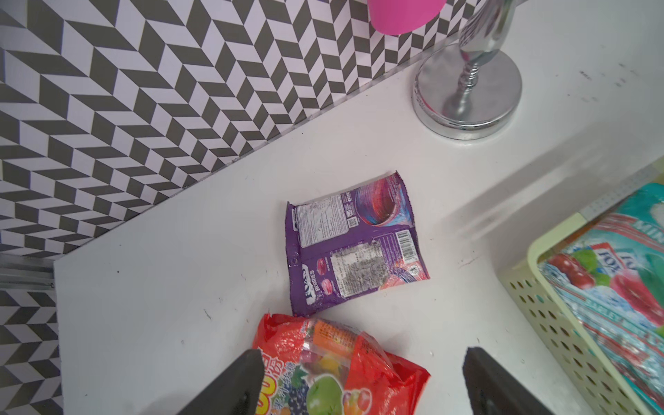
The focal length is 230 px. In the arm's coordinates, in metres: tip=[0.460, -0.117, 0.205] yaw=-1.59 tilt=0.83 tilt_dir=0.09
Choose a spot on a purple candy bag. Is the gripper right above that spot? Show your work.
Purple candy bag: pixel (351, 235)
Going straight down, the gripper lands at: (369, 327)
Gap right in the image ≈ -0.017 m
Gap up in the image ≈ 0.097 m
Image right, in the arm's axes = (cos(yaw), sin(yaw)) = (cos(-1.59), sin(-1.59)) = (-0.019, -1.000)
Image up, in the arm's axes = (-sin(yaw), cos(yaw)) = (1.000, -0.019)
Move = gap right × image right + gap up × image up = -0.017 × (-0.019, -1.000) + 0.097 × (1.000, -0.019) = (0.097, 0.015) m
Goal = tip + move = (0.460, -0.117) + (0.097, 0.015) = (0.557, -0.102) m
Distance to move = √(0.097² + 0.015²) = 0.098 m
Lined up (within 0.02 m)? 0.098 ≥ 0.02, so no
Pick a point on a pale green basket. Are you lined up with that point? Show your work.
Pale green basket: pixel (600, 384)
Going straight down, the gripper lands at: (369, 327)
Gap right in the image ≈ 0.188 m
Gap up in the image ≈ -0.036 m
Image right, in the arm's axes = (cos(yaw), sin(yaw)) = (cos(-1.59), sin(-1.59)) = (-0.019, -1.000)
Image up, in the arm's axes = (-sin(yaw), cos(yaw)) = (1.000, -0.019)
Move = gap right × image right + gap up × image up = 0.188 × (-0.019, -1.000) + (-0.036) × (1.000, -0.019) = (-0.040, -0.187) m
Goal = tip + move = (0.460, -0.117) + (-0.040, -0.187) = (0.420, -0.304) m
Distance to move = √((-0.040)² + (-0.187)²) = 0.191 m
Lined up (within 0.02 m)? 0.191 ≥ 0.02, so no
